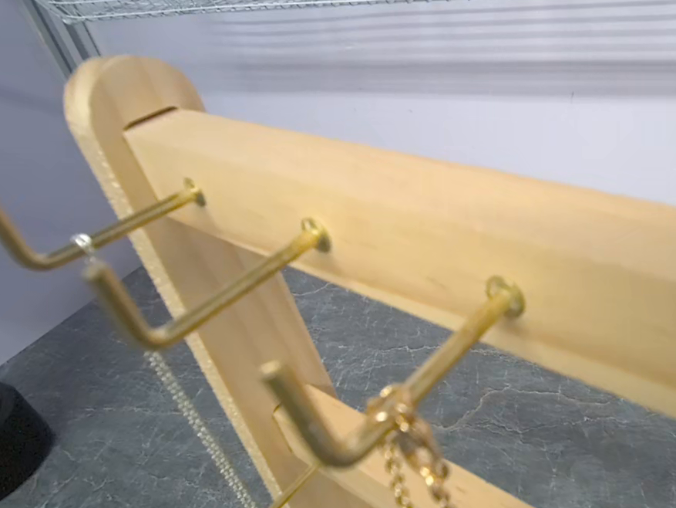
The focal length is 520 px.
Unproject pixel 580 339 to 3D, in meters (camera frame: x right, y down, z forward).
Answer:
(0.032, 0.010, 0.062)

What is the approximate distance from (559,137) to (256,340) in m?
0.357

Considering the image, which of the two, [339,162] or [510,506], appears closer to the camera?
[339,162]

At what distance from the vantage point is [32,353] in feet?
2.049

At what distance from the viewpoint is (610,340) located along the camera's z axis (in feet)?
0.193

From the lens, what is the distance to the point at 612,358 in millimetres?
59

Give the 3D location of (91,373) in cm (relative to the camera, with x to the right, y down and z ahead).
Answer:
(-21.5, 10.7, 56.7)

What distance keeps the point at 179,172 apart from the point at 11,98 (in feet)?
2.062

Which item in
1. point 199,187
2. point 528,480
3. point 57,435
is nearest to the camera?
point 199,187

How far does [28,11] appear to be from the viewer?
2.229 ft

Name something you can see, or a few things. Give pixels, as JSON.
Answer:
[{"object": "gold necklace", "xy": [411, 430]}, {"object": "thin silver chain", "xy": [82, 241]}]

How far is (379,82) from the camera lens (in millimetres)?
513

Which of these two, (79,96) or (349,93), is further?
(349,93)

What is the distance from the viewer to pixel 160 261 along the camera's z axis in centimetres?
14.7

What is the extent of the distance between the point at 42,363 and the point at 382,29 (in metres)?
0.443

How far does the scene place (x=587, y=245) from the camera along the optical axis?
58mm

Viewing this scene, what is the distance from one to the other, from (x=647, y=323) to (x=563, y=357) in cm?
1.5

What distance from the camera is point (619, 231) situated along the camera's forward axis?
0.057 metres
